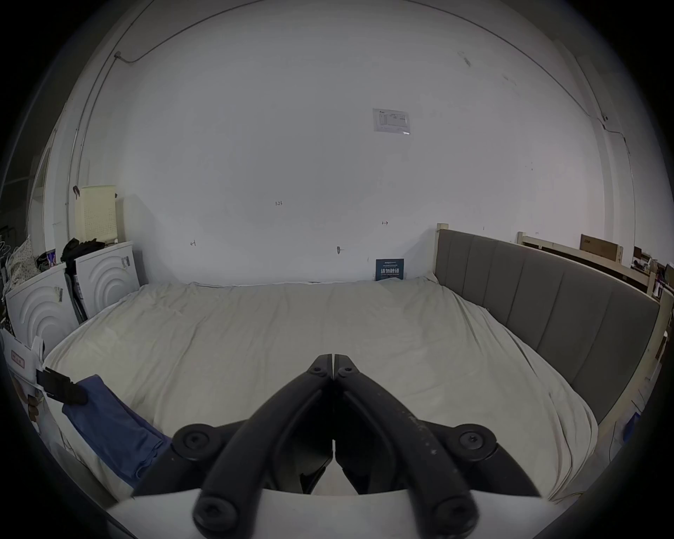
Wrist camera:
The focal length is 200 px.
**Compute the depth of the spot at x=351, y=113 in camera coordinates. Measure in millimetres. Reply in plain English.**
The depth of the spot at x=351, y=113 is 941 mm.

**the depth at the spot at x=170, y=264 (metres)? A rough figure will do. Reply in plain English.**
The spot at x=170, y=264 appears at a camera distance of 1.15 m.

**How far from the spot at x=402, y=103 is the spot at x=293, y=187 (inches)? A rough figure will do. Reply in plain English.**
Measured point to point, the spot at x=293, y=187 and the spot at x=402, y=103 are 35 in apart.

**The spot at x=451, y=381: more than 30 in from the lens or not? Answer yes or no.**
no

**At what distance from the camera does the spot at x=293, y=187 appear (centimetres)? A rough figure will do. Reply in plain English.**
Looking through the camera, the spot at x=293, y=187 is about 106 cm away.

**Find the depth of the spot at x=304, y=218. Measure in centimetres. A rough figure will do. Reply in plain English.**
In camera coordinates, the spot at x=304, y=218 has a depth of 111 cm.

